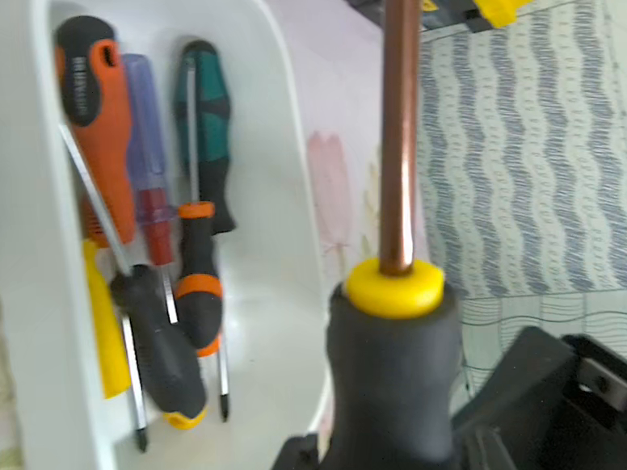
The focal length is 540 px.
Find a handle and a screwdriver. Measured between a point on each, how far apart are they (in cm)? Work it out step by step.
Handle: pixel (168, 364), depth ≈ 26.6 cm
Screwdriver: pixel (200, 294), depth ≈ 29.7 cm
Gap in the image plane ≈ 2.5 cm
Depth gap = 29.7 − 26.6 = 3.1 cm
Distance = √(gap in the image plane² + depth gap²) = √(2.5² + 3.1²) = 4.0 cm
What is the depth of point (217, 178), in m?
0.321
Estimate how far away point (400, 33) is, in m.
0.066
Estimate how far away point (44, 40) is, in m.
0.189
